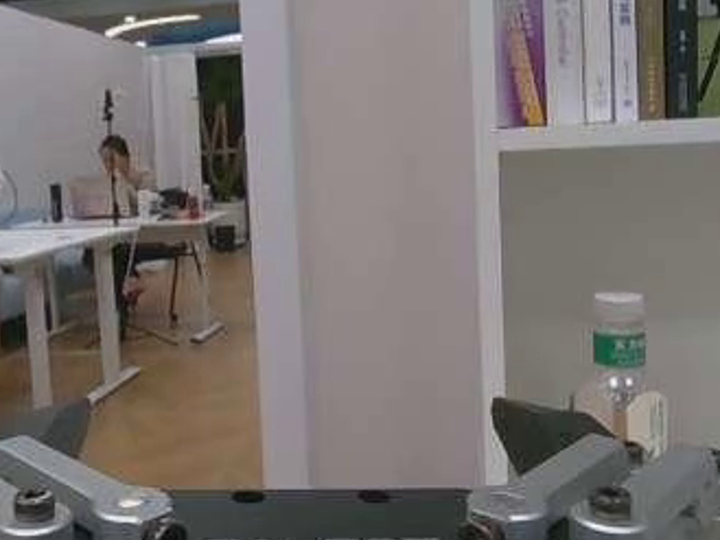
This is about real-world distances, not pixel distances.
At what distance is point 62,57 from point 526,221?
5.852 metres

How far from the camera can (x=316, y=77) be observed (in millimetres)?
957

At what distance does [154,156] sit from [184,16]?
41.51 inches

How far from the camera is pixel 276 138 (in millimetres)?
962

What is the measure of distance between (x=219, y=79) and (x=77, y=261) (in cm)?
162.1

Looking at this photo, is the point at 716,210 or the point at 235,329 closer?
the point at 716,210

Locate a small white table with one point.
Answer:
[16, 254]

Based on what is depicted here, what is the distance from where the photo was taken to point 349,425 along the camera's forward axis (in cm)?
101.7

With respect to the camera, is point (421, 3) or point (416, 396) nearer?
point (421, 3)

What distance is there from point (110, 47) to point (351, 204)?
20.820ft

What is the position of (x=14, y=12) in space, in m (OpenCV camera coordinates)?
(-2.348, -1.756, 5.526)

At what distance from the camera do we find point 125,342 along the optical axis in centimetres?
466.2

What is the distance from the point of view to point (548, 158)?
0.933m

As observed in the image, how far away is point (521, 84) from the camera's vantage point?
753 mm

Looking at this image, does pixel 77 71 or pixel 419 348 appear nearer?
pixel 419 348

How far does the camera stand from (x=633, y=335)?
73.5 cm

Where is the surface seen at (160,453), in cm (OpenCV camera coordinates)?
(-71.8, 65.7, 306.7)

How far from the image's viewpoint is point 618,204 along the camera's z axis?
3.067ft
